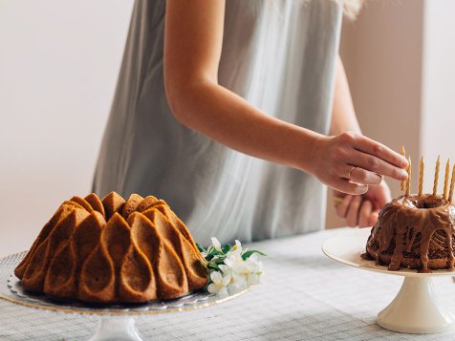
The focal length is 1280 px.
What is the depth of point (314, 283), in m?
2.037
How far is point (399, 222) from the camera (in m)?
1.808
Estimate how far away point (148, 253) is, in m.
1.652
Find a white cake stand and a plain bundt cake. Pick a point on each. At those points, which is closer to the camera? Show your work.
White cake stand: pixel (415, 284), depth ≈ 184.9 cm
Plain bundt cake: pixel (113, 253), depth ≈ 163.1 cm
Comparison: 163.1 < 184.9
Closer: plain bundt cake
